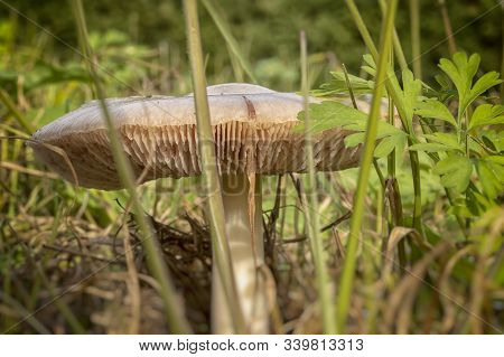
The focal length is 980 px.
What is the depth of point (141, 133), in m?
0.28
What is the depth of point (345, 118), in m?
0.27
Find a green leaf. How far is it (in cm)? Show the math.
Location: (341, 119)
Edges: (298, 114), (402, 132)
Apparent size = sqrt((402 - 298)^2 + (132 - 114)^2) = 106 px
Actual size ≈ 2.9 cm
Distance = focal length * actual size / apparent size = 980 * 2.9 / 106 = 26.8 cm
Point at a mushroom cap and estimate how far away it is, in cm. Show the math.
Location: (177, 137)
Edges: (29, 143), (347, 132)
Apparent size = sqrt((347 - 29)^2 + (143 - 132)^2) = 318 px
Actual size ≈ 9.3 cm
Distance = focal length * actual size / apparent size = 980 * 9.3 / 318 = 28.7 cm
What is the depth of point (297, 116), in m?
0.27
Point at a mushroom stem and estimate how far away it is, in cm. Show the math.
Location: (242, 259)
Edges: (242, 174), (249, 331)
Apparent size = sqrt((249 - 242)^2 + (331 - 174)^2) = 157 px
Actual size ≈ 4.9 cm
Distance = focal length * actual size / apparent size = 980 * 4.9 / 157 = 30.6 cm
